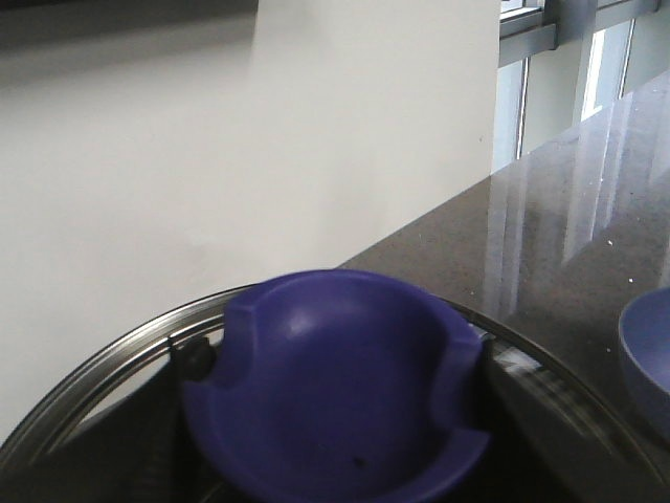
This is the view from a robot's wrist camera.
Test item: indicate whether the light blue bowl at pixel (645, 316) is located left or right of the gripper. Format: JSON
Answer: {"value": "right"}
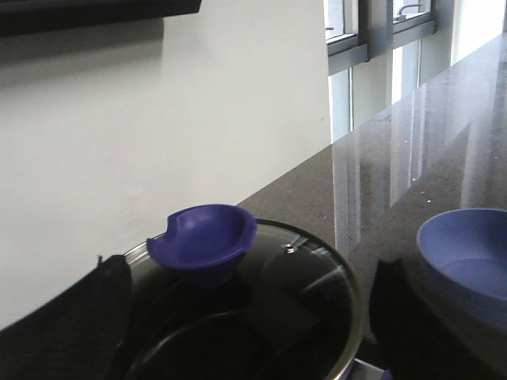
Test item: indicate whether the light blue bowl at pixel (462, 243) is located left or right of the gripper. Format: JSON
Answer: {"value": "right"}
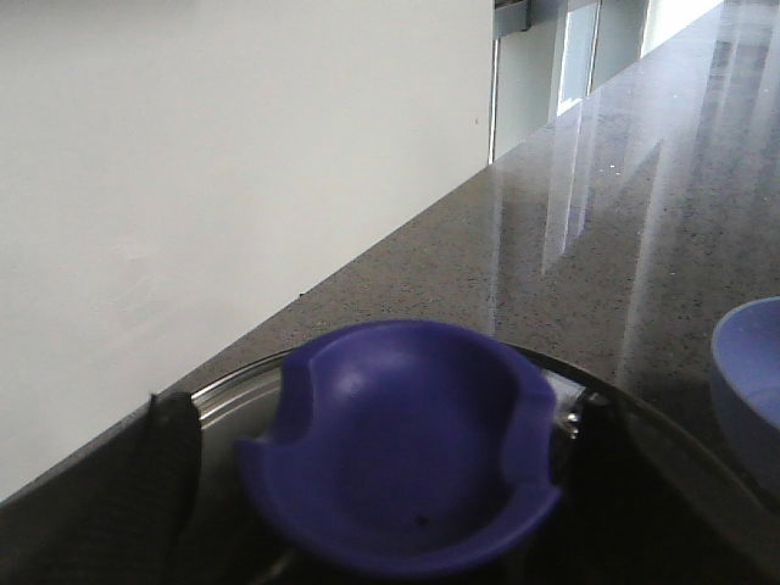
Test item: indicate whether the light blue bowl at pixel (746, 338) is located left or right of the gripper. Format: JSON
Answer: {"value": "right"}
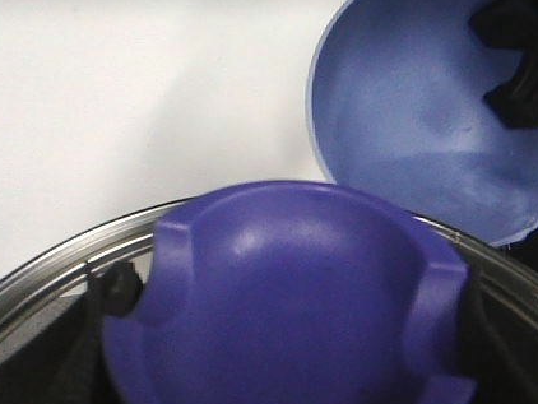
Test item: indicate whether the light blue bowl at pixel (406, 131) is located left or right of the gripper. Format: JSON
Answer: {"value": "right"}
